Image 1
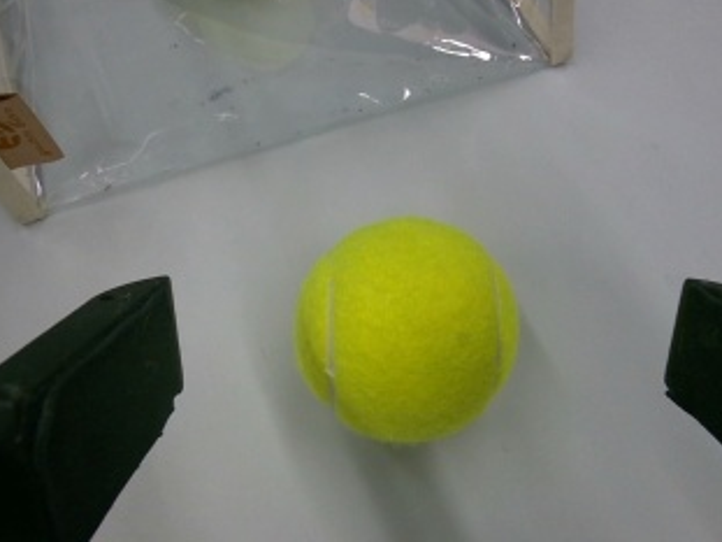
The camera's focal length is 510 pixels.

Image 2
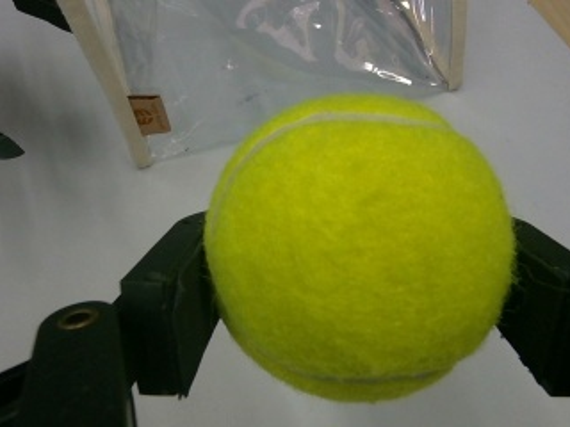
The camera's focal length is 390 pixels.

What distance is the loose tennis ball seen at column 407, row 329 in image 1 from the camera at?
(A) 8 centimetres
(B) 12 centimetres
B
